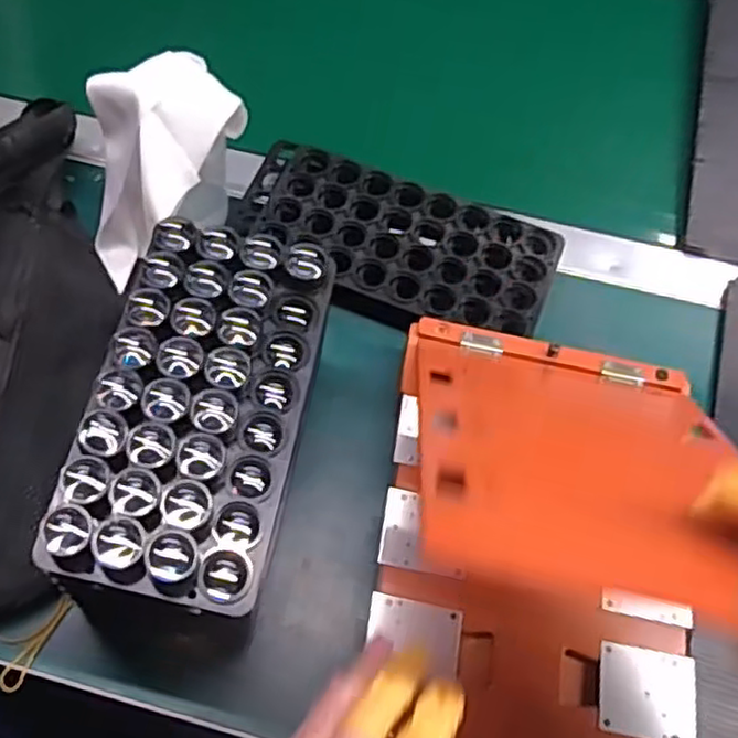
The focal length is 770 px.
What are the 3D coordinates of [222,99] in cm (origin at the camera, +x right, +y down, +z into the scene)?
(-9.0, -15.6, 45.4)

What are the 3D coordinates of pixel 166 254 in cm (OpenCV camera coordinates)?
(-10.6, -5.7, 38.5)

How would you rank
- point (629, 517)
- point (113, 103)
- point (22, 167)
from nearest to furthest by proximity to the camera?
point (629, 517) < point (113, 103) < point (22, 167)

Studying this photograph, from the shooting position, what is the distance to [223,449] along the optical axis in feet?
1.138

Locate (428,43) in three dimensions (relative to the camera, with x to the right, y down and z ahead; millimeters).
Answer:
(51, -322, 810)

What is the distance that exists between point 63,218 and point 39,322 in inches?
3.37

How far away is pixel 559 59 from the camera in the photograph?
775 millimetres

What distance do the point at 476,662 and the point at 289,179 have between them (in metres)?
0.340

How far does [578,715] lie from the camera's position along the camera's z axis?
1.271ft

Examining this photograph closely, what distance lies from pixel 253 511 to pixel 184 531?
3.5cm

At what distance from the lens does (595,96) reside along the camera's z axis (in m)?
0.771

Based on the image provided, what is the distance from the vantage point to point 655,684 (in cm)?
39.9

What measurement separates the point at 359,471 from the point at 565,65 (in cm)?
49.7

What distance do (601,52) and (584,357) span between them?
40.2cm

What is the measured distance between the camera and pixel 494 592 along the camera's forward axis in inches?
16.22

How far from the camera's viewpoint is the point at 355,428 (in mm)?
485

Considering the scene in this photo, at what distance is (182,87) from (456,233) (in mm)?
201

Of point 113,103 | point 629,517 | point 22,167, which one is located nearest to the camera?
point 629,517

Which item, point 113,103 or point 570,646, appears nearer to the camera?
point 570,646

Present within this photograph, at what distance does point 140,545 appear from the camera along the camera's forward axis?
32.0 cm

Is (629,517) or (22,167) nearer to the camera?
(629,517)

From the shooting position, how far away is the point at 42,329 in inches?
18.44
